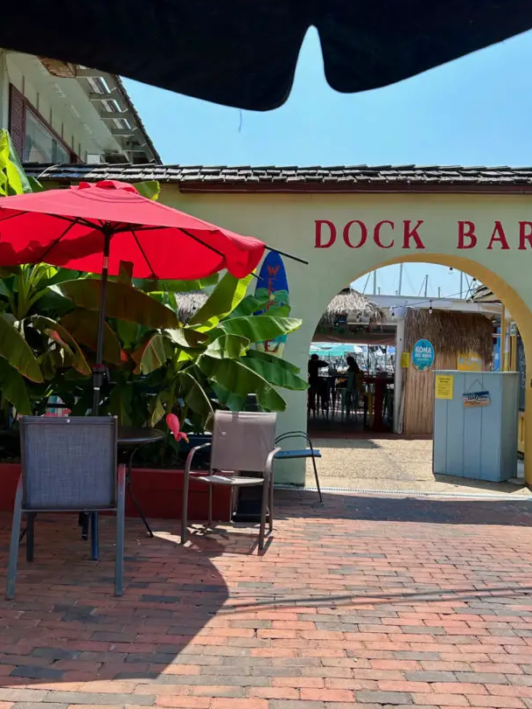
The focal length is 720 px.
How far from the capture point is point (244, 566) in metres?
5.43

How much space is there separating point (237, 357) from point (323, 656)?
369 cm

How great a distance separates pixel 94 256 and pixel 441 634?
436 centimetres

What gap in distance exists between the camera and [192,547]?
5.87m

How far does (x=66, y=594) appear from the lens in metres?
4.56

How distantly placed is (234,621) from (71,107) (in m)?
12.5

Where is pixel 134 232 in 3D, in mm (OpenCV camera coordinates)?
(-1093, -1009, 5961)

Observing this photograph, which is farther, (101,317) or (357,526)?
(357,526)

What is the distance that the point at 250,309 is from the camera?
25.8 feet

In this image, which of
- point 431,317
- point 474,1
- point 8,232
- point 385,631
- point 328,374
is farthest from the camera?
point 328,374

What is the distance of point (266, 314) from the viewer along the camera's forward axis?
25.6 ft

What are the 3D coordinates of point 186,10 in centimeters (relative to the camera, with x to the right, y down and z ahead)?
(-23, -99, 207)

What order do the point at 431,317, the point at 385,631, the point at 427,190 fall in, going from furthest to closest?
the point at 431,317 > the point at 427,190 > the point at 385,631

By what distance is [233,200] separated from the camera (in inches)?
377

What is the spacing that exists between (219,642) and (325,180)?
6670 millimetres

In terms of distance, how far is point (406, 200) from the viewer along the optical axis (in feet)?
30.9

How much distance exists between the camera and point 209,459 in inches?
273

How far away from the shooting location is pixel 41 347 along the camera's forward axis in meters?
6.85

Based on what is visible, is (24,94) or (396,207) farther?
(24,94)

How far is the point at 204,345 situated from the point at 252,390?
66 centimetres

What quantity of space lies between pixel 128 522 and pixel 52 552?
1209 millimetres

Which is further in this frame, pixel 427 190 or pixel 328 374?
pixel 328 374

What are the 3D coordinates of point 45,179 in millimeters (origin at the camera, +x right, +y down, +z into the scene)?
(-2964, -2346, 9623)
